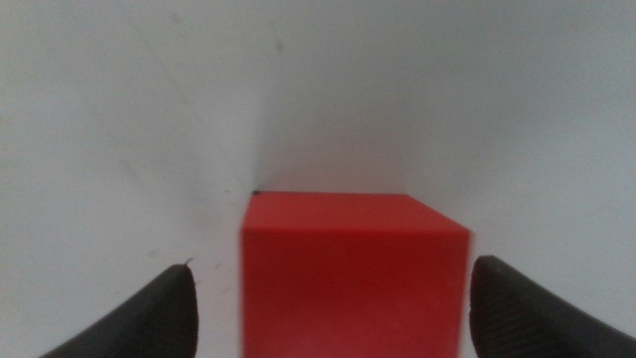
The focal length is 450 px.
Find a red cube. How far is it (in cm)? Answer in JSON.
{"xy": [354, 273], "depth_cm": 10.9}
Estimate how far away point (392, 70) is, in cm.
14.2
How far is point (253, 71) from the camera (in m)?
0.139
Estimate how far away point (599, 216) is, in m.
0.156
